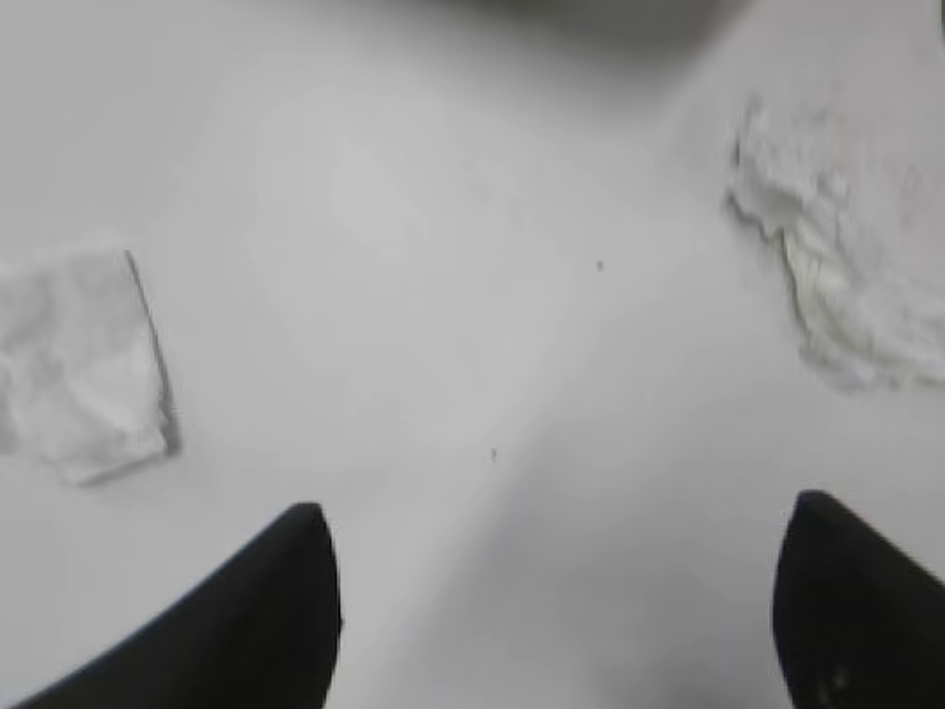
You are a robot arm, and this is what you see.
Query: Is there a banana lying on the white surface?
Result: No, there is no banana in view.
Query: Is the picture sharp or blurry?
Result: Somewhat blurry
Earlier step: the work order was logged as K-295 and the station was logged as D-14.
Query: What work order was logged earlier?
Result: K-295
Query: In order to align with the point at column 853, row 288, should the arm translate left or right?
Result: Right, as far as I can tell.
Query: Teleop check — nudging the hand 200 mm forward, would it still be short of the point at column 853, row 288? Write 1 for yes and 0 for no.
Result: 0
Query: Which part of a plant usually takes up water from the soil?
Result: The roots
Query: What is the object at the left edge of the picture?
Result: A crumpled, folded white tissue or cloth
